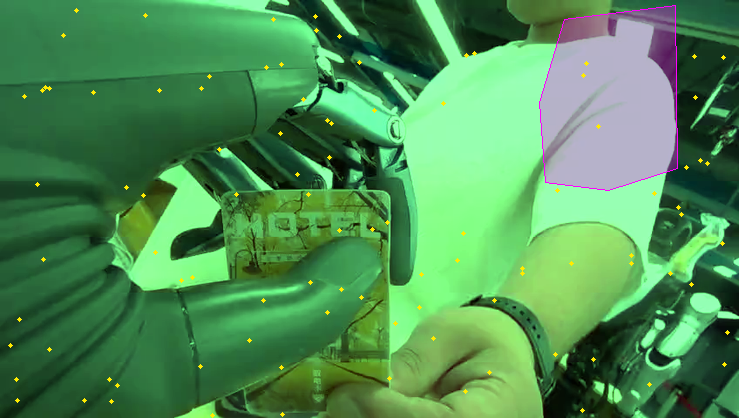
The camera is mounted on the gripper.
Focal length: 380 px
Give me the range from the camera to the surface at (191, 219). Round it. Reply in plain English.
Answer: 19 inches from the camera.
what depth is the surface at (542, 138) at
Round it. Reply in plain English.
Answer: The surface at (542, 138) sits about 19 inches away.
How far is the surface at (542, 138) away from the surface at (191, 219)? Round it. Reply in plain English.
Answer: Estimated: 18 inches.
